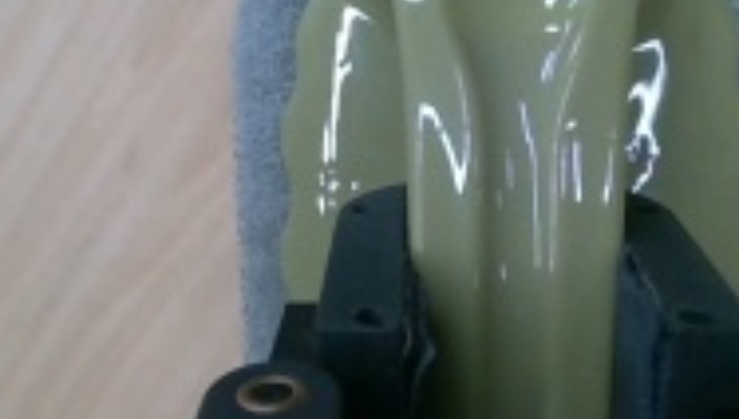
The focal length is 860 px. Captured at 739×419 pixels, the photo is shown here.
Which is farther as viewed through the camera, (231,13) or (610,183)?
(231,13)

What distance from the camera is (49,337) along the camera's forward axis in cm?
34.6

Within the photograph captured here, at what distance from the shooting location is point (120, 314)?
329 mm

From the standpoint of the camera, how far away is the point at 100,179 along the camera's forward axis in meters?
0.350

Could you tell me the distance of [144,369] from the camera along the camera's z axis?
0.319 meters

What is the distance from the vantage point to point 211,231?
0.315m

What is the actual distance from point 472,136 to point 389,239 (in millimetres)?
14

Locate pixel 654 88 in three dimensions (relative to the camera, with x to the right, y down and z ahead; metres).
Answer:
(0.033, -0.014, 0.098)

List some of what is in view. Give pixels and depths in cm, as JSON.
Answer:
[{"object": "green-handled scrubber", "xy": [523, 108], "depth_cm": 8.6}]

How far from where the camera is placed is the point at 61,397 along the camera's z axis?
0.336m

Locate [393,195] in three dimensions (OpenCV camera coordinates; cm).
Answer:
(0.3, -0.2, 10.1)

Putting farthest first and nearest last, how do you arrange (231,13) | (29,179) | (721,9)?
(29,179) → (231,13) → (721,9)

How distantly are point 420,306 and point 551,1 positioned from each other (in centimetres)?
3.3

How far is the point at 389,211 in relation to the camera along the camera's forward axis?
0.316ft

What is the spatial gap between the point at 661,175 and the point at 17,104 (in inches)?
13.58

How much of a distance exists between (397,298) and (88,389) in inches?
11.01

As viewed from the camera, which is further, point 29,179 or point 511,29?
point 29,179

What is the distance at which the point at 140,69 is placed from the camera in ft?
1.152
